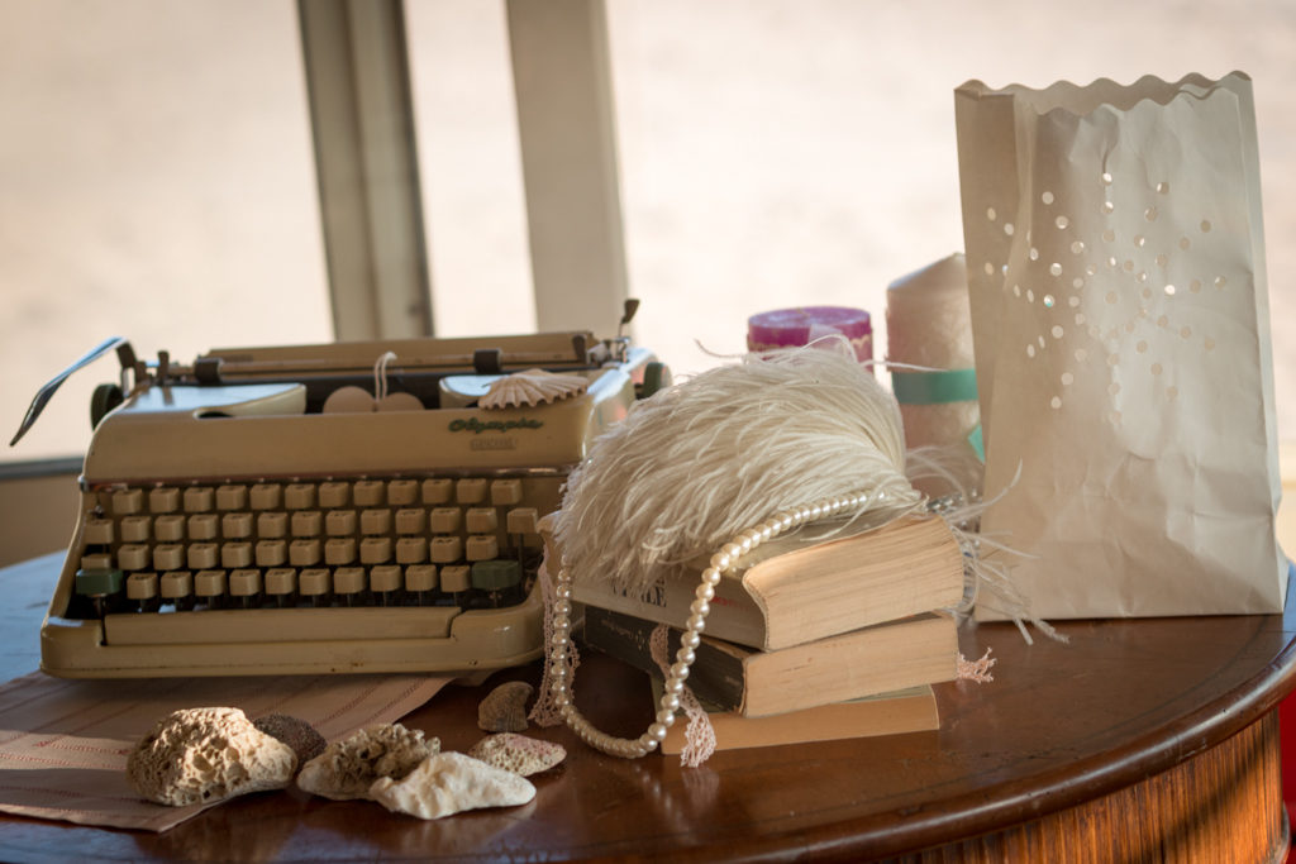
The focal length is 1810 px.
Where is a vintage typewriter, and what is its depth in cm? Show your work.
Pixel: (325, 504)
Edges: (61, 577), (667, 375)
Size in the image = sqrt((667 - 61)**2 + (577 - 375)**2) = 639 px
Real size ~ 37.9 cm
Depth = focal length * real size / size in the image = 1810 * 37.9 / 639 = 107.4 cm
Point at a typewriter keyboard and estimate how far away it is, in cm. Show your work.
Pixel: (310, 544)
Edges: (81, 555), (535, 533)
Size in the image = sqrt((535 - 81)**2 + (555 - 533)**2) = 455 px
Real size ~ 26.9 cm
Depth = focal length * real size / size in the image = 1810 * 26.9 / 455 = 107.0 cm
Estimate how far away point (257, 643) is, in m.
1.039
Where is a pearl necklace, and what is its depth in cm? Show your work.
Pixel: (685, 641)
Edges: (565, 719), (861, 493)
Size in the image = sqrt((861 - 565)**2 + (719 - 493)**2) = 372 px
Real size ~ 18.1 cm
Depth = focal length * real size / size in the image = 1810 * 18.1 / 372 = 88.1 cm
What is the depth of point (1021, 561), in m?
1.002
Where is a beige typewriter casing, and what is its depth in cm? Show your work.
Pixel: (325, 452)
Edges: (51, 602), (657, 364)
Size in the image = sqrt((657 - 51)**2 + (602 - 364)**2) = 651 px
Real size ~ 38.5 cm
Depth = focal length * real size / size in the image = 1810 * 38.5 / 651 = 107.0 cm
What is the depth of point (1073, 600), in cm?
100.5
